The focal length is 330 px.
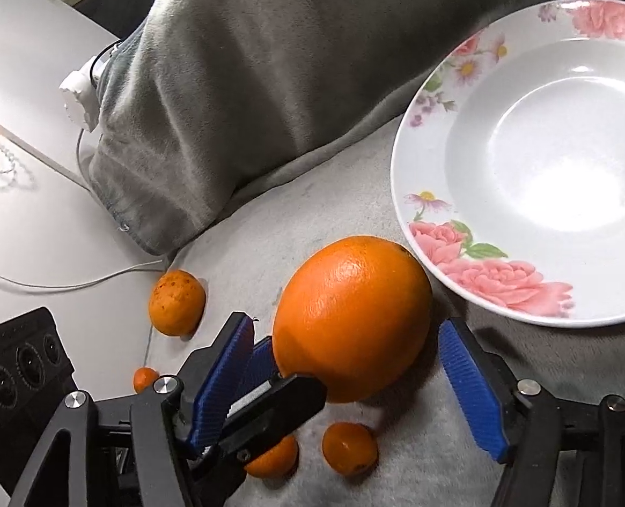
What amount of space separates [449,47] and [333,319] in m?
0.199

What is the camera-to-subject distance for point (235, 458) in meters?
0.095

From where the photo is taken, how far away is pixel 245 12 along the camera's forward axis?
181 millimetres

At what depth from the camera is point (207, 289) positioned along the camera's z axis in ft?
1.147

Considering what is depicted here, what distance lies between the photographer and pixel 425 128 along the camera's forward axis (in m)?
0.161

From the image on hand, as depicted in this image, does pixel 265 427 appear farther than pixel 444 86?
No

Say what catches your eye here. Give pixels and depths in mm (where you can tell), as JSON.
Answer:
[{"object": "large orange", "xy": [353, 318], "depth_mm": 113}, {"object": "white floral plate", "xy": [501, 283], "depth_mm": 99}, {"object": "charger", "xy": [76, 103], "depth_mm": 279}, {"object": "cable", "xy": [47, 287]}]

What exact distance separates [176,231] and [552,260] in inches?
17.32

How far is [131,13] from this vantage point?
585 millimetres

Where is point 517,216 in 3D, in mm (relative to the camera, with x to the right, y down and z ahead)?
(87, -15, 121)

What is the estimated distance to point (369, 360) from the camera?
115mm

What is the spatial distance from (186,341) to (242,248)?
129 millimetres

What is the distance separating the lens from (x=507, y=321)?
0.113 m

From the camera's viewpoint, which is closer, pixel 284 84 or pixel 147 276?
pixel 284 84

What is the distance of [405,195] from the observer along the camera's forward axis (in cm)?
14.7

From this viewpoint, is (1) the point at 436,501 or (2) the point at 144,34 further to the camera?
(2) the point at 144,34

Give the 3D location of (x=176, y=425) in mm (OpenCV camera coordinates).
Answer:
(-36, 44, 72)

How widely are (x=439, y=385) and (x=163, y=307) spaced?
0.931 ft
